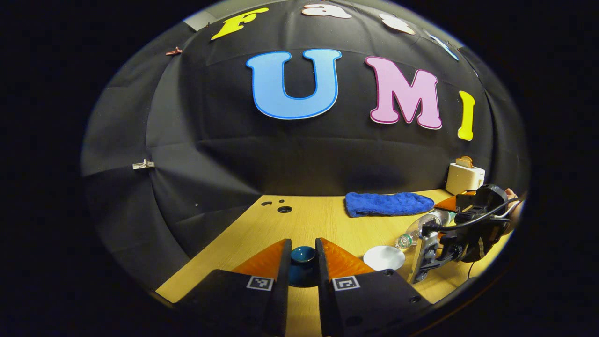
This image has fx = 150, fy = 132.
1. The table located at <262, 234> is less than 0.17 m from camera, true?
no
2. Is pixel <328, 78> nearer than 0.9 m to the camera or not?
yes
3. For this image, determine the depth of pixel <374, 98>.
roughly 0.419 m
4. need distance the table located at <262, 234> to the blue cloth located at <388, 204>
roughly 0.440 m
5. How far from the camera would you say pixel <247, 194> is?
roughly 0.661 m
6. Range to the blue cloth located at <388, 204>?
roughly 0.463 m
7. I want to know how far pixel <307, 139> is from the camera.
roughly 0.512 m
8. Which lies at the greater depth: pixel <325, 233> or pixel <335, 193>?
pixel <335, 193>
